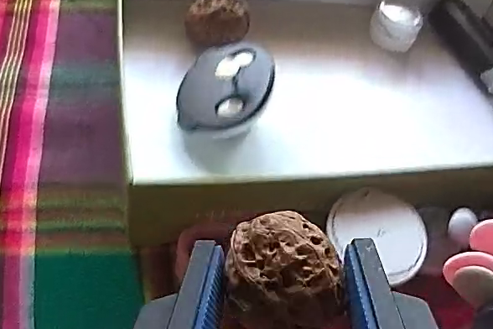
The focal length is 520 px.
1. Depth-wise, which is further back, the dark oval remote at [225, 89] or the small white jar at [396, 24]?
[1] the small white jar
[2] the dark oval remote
[1]
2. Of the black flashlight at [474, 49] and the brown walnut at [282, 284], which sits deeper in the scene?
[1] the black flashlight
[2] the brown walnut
[1]
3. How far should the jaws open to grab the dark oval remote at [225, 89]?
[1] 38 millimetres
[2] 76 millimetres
[1]
